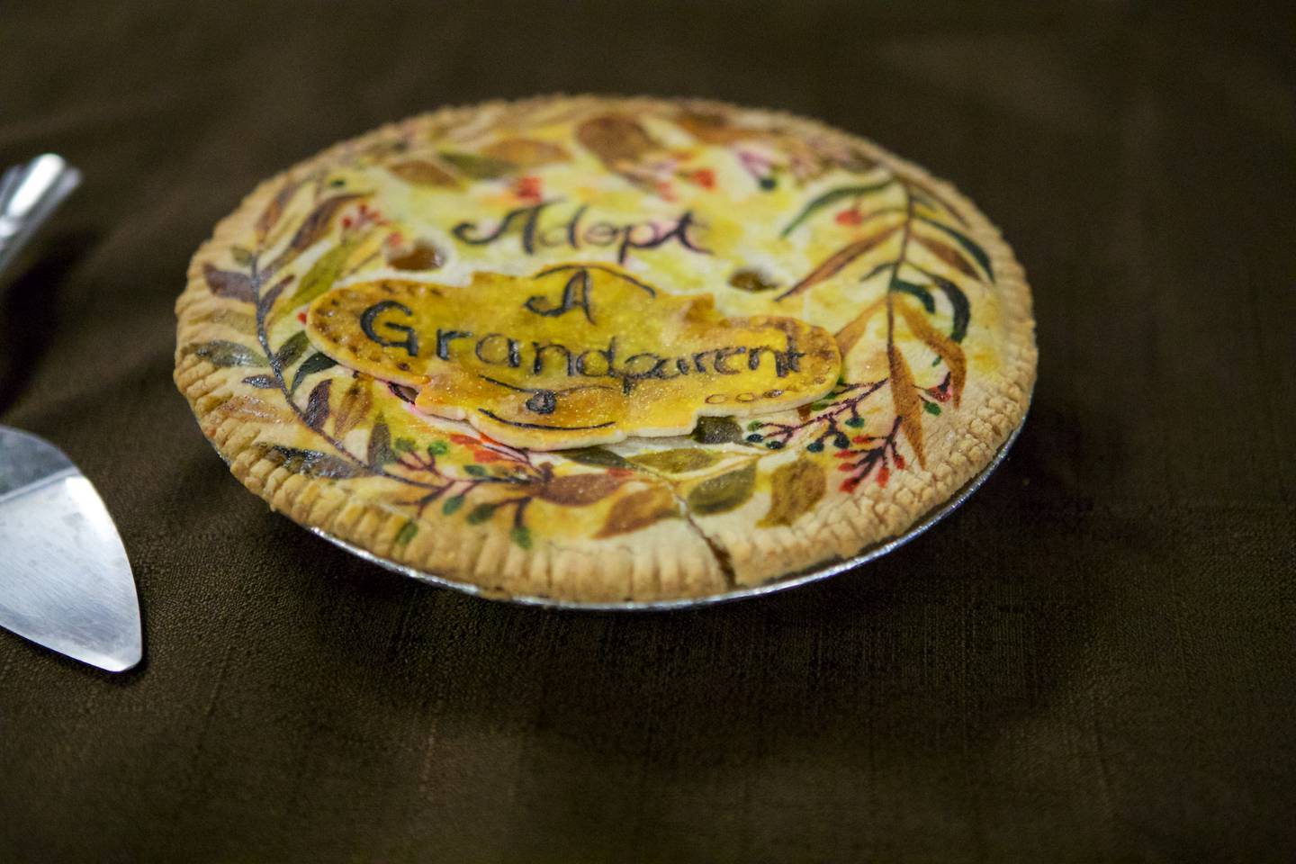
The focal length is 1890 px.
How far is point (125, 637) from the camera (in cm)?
54.6
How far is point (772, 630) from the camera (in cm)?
55.6
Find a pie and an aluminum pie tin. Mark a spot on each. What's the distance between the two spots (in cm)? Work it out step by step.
Pie: at (609, 348), depth ≈ 57.3 cm
Aluminum pie tin: at (707, 600), depth ≈ 51.3 cm
Gap across the image ≈ 7.6 cm
Depth gap = 57.3 − 51.3 = 6.0 cm
Total distance = √(gap across the image² + depth gap²) = √(7.6² + 6.0²) = 9.7 cm
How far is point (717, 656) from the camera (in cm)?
54.9
